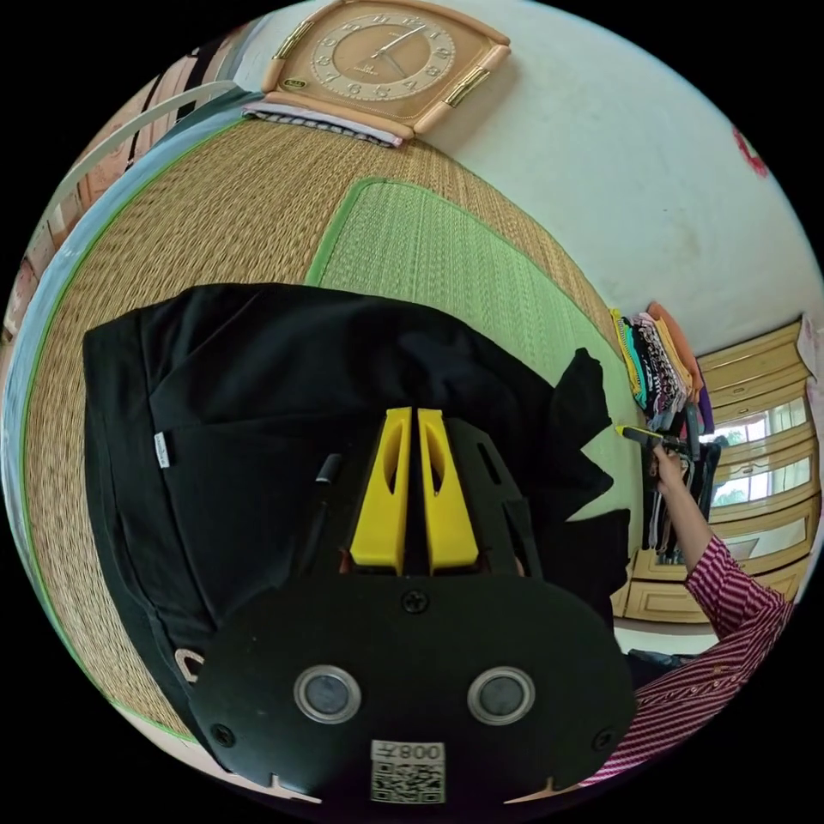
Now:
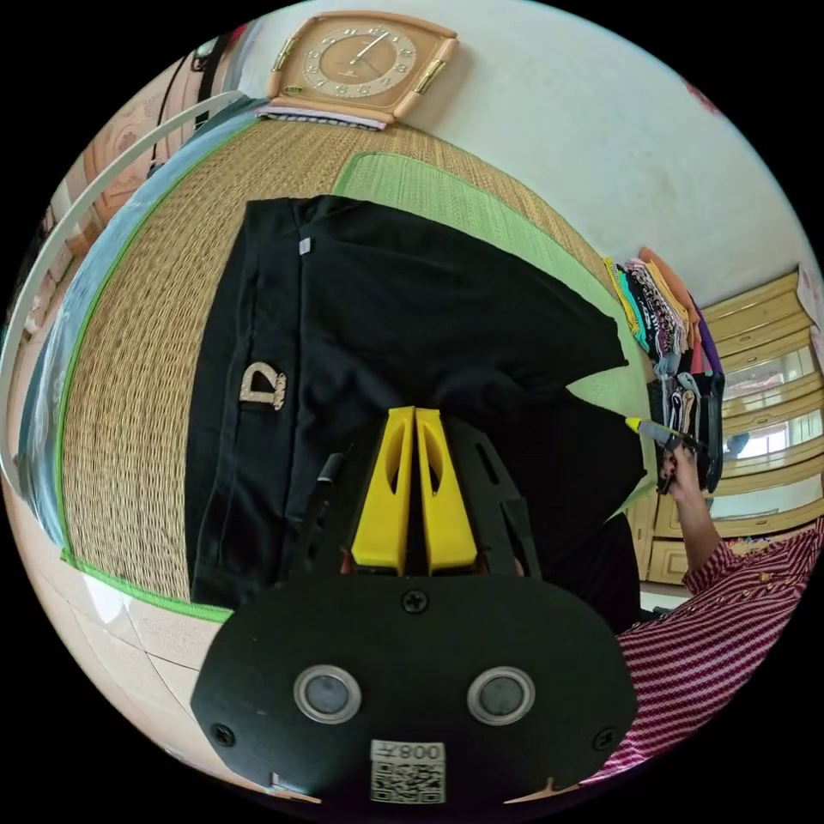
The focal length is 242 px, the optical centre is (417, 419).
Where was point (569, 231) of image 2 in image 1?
[584, 284]
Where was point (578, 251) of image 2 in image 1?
[592, 309]
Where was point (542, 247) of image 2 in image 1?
[565, 318]
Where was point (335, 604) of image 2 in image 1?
on the gripper
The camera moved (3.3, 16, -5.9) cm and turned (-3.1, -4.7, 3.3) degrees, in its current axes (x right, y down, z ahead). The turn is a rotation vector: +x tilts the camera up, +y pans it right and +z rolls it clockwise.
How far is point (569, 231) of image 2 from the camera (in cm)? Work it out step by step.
In image 1: (584, 284)
Lens distortion: too large to triangulate
Depth by eye ≈ 60.3 cm
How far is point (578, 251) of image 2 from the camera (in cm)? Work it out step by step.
In image 1: (592, 309)
Lens distortion: too large to triangulate
Depth by eye ≈ 59.0 cm
